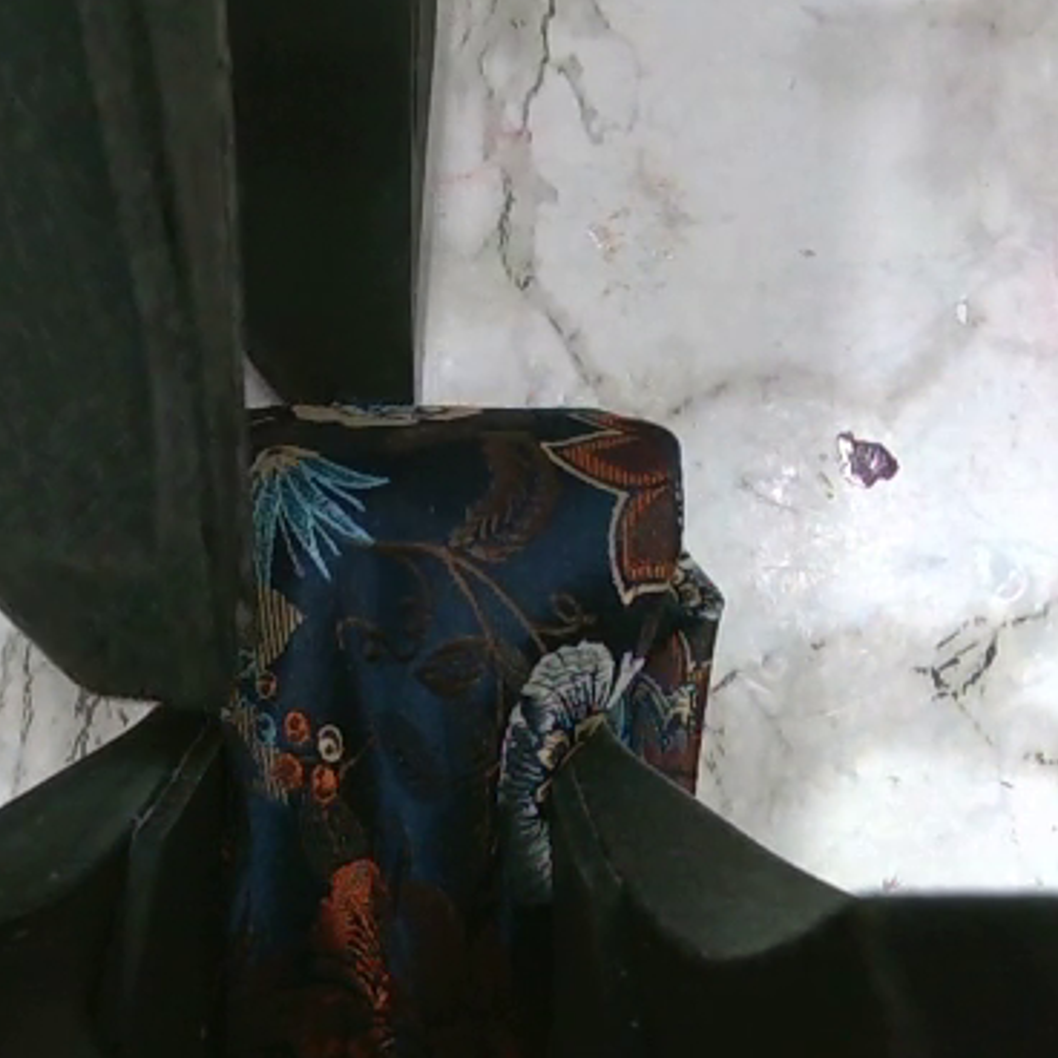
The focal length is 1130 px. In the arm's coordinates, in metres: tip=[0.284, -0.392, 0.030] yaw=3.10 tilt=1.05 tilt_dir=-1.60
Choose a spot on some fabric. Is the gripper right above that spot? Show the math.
Fabric: pixel (478, 585)
Going straight down, the gripper lands at: (396, 690)
Gap right in the picture ≈ 0.011 m
Gap up in the picture ≈ 0.006 m
Picture right, in the arm's axes = (cos(yaw), sin(yaw)) = (cos(3.10), sin(3.10)) = (-0.999, 0.042)
Picture up, in the arm's axes = (-sin(yaw), cos(yaw)) = (-0.042, -0.999)
Move = gap right * picture right + gap up * picture up = 0.011 * (-0.999, 0.042) + 0.006 * (-0.042, -0.999) = (-0.011, -0.006) m
Goal = tip + move = (0.284, -0.392) + (-0.011, -0.006) = (0.273, -0.398) m
Length of the move = sqrt((-0.011)^2 + (-0.006)^2) = 0.013 m
Lined up (within 0.02 m)? 0.013 < 0.02, so yes
